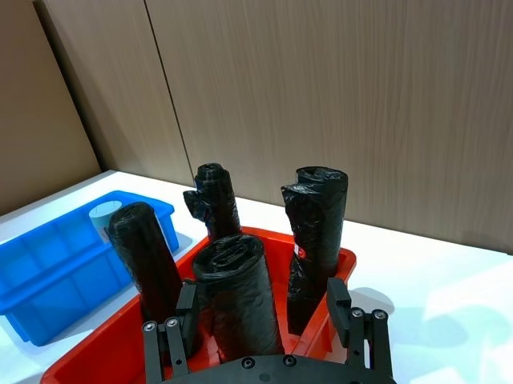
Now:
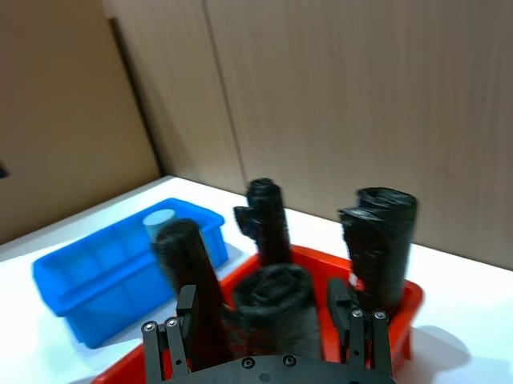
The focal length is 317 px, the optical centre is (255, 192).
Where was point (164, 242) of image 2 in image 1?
[119, 224]
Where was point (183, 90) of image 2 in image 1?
[123, 81]
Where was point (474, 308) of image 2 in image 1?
[397, 269]
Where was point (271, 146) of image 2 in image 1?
[216, 136]
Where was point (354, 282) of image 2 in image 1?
[297, 251]
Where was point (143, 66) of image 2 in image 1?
[78, 54]
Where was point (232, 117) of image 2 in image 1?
[176, 108]
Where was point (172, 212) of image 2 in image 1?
[119, 203]
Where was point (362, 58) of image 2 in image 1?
[298, 52]
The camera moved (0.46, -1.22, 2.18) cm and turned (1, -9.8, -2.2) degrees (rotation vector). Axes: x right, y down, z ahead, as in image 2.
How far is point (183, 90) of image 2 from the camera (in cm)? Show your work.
In image 1: (123, 81)
Lens distortion: small
Without the rotation = (123, 81) rotated by (-1, 9.8, 2.2) degrees = (187, 89)
Shift in x = 187 − 183 = 4 px, too small to triangulate
Estimated depth ≈ 72.3 cm
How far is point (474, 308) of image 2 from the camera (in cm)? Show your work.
In image 1: (397, 269)
Lens distortion: small
Without the rotation = (397, 269) rotated by (-1, 9.8, 2.2) degrees = (466, 290)
Shift in y = 290 − 308 = -18 px
Pixels from centre = 290 − 192 = 98 px
Depth = (focal length × move down − pixels from centre × move ahead) / shift = (317 × (-1.22) − 98 × 2.18) / (-18) = (-386.74 − 213.64) / (-18) = -600.38 / (-18) = 33.4 cm
